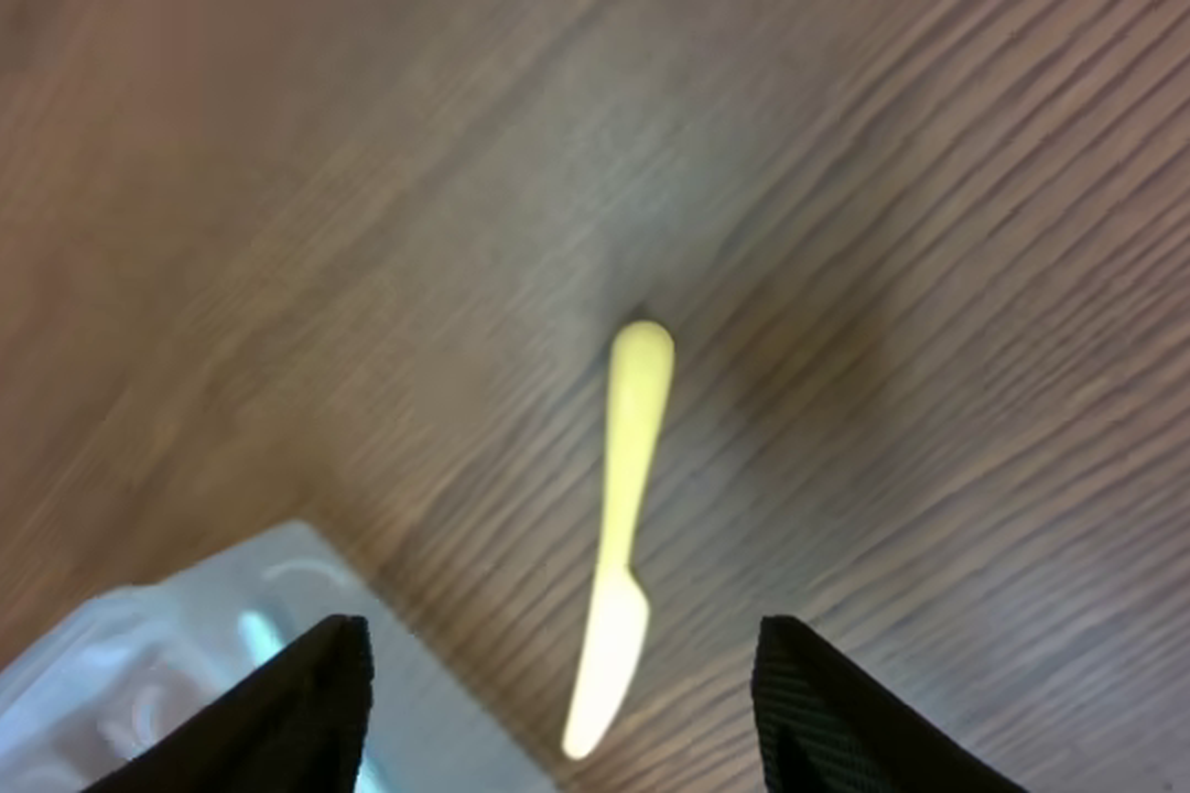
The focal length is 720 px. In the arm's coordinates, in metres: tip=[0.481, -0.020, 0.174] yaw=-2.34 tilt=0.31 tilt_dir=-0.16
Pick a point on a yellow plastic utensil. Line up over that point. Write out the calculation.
Yellow plastic utensil: pixel (640, 362)
Where the gripper would land: (636, 407)
Offset right in the picture ≈ 0.000 m
Offset up in the picture ≈ 0.017 m
Picture right, in the arm's axes = (cos(yaw), sin(yaw)) = (cos(-2.34), sin(-2.34)) = (-0.696, -0.718)
Picture up, in the arm's axes = (-sin(yaw), cos(yaw)) = (0.718, -0.696)
Move = offset right × picture right + offset up × picture up = 0.000 × (-0.696, -0.718) + 0.017 × (0.718, -0.696) = (0.012, -0.012) m
Target = tip + move = (0.481, -0.020) + (0.012, -0.012) = (0.493, -0.032) m
Distance to move = √(0.012² + (-0.012)²) = 0.017 m
Lined up already (within 0.02 m)? 0.017 < 0.02, so yes
